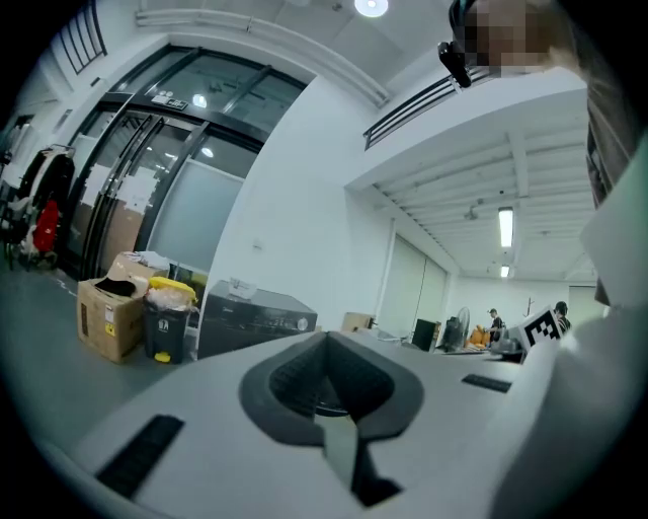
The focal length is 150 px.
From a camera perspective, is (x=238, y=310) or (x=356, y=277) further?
(x=356, y=277)

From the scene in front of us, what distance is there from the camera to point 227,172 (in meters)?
1.575

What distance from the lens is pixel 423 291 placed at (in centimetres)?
343.4

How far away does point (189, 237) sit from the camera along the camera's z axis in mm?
1372

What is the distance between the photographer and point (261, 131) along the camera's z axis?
162.0cm

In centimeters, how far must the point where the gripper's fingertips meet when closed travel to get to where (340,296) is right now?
191.5

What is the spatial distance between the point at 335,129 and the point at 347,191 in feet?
3.448

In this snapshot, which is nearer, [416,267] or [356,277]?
[356,277]

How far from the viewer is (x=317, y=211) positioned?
178.8cm

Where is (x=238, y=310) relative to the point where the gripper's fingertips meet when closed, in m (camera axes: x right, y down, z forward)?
(-0.404, 0.186, 0.516)

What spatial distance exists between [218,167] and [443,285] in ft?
20.254

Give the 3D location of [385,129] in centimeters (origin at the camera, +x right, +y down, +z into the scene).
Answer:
(92.0, -197.5, 182.4)

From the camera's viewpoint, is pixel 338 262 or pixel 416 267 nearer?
pixel 338 262

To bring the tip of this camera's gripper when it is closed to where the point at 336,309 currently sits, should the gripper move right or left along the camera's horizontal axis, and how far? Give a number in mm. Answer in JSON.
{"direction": "right", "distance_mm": 147}

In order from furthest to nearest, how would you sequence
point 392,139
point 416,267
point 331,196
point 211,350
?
1. point 416,267
2. point 331,196
3. point 392,139
4. point 211,350

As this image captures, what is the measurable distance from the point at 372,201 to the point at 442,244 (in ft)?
8.082

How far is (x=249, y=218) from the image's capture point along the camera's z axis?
141.5cm

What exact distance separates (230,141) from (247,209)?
119.2 centimetres

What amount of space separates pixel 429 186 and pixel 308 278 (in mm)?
2045

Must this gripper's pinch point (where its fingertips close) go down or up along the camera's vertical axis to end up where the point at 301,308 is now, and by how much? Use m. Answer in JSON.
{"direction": "down", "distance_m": 0.242}

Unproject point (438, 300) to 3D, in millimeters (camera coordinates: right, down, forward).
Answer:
(3534, 1301, 4005)

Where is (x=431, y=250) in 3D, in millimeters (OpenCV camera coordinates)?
(2645, -192, 3326)

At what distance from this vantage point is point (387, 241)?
2448 mm

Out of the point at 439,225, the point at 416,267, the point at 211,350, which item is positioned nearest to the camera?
the point at 211,350

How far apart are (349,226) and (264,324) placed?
1.674 meters

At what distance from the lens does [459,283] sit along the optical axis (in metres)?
4.337

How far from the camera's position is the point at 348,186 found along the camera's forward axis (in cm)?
198.6
